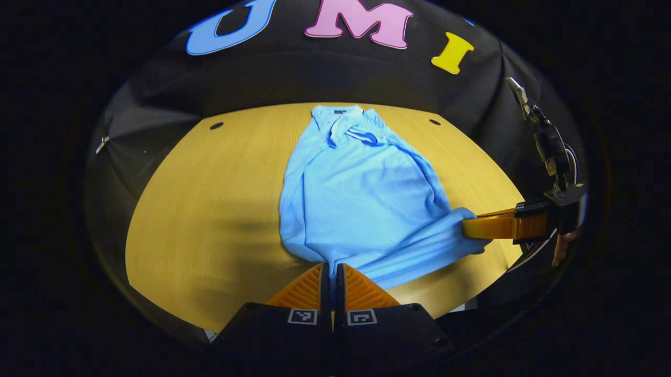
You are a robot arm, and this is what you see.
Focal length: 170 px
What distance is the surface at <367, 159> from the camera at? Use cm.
32.0 cm.
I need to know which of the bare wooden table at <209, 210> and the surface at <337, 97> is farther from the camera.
The surface at <337, 97>.
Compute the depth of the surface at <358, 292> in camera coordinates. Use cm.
8.9 cm.
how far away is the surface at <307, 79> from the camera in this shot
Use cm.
43.7 cm.
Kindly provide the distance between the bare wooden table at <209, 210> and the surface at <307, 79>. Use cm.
52.5 cm.
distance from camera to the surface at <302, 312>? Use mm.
61 mm.
